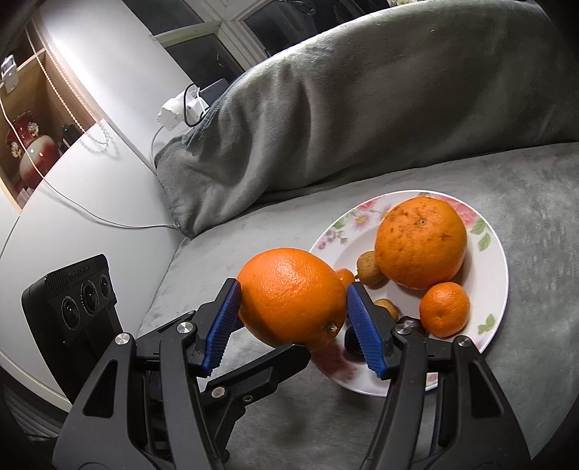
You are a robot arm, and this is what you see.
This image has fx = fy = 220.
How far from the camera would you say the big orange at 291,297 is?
Approx. 0.108 m

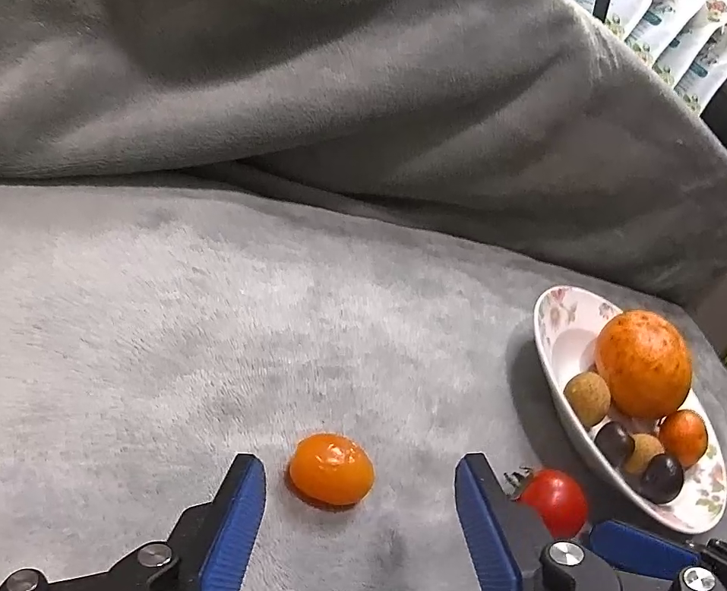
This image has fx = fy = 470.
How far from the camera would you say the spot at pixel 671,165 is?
Approx. 0.337 m

